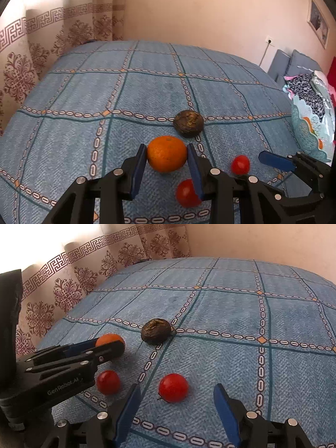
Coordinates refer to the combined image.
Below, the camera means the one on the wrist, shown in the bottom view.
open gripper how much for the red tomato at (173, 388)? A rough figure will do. 3 centimetres
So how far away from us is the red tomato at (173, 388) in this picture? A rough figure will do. 13 centimetres
